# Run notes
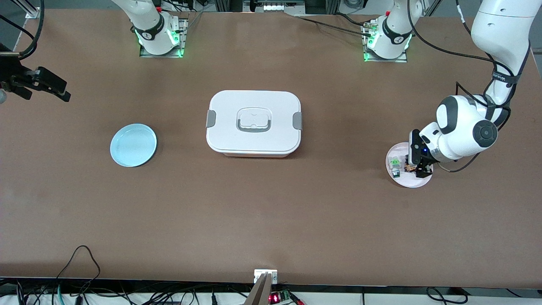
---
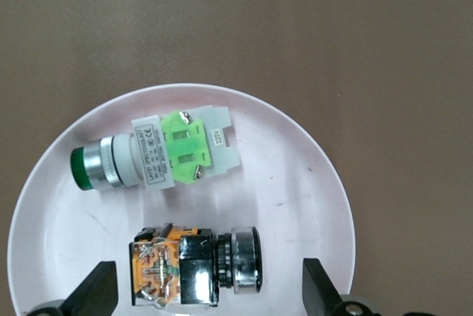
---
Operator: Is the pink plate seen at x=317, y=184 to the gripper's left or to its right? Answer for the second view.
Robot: Right.
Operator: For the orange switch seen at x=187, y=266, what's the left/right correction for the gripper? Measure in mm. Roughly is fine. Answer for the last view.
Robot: 12 mm left.
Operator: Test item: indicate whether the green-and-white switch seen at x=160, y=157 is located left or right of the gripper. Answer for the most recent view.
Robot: Left.
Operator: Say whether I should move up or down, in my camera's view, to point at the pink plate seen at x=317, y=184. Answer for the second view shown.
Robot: Up.
